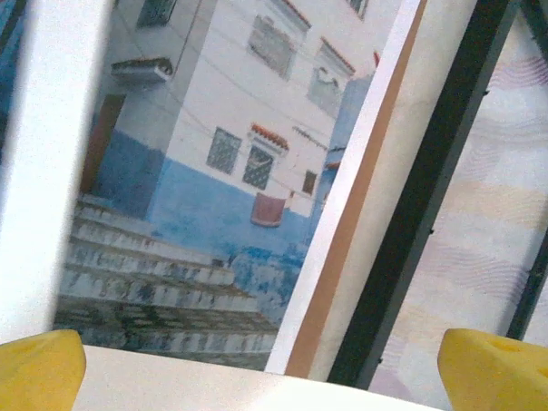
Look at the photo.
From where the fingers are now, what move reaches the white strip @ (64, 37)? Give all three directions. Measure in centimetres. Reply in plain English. 7.7 centimeters to the left, 7.4 centimeters up and 8.7 centimeters forward, gripper frame.
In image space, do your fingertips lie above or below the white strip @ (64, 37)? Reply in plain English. In the frame, the fingertips are below the white strip @ (64, 37).
